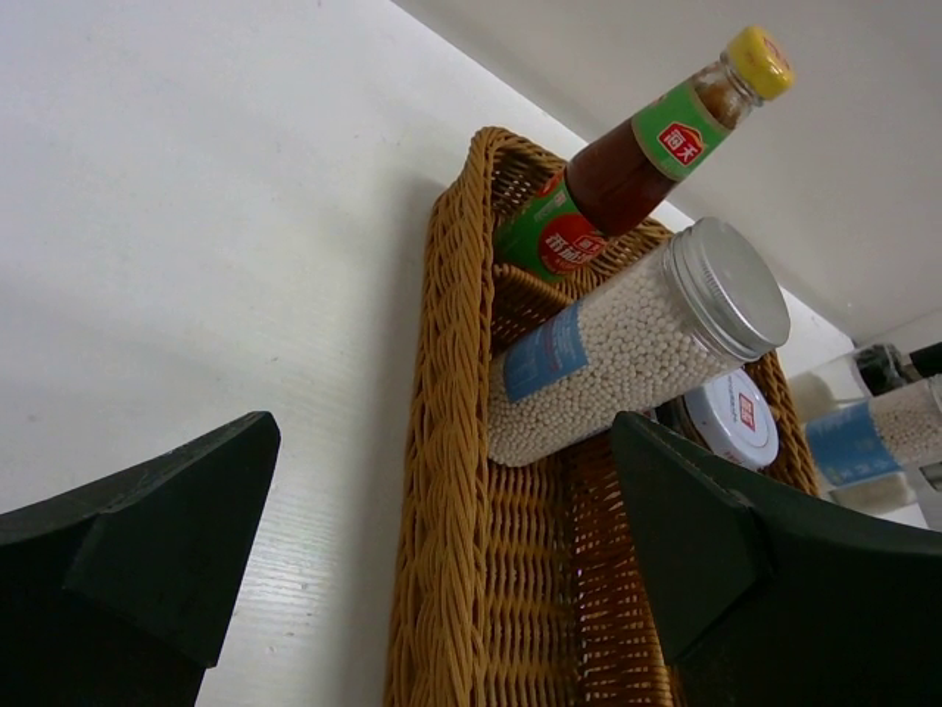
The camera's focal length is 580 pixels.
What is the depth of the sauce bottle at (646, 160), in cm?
29.7
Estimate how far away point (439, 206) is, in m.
0.371
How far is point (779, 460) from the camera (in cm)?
40.2
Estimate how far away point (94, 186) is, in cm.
25.3
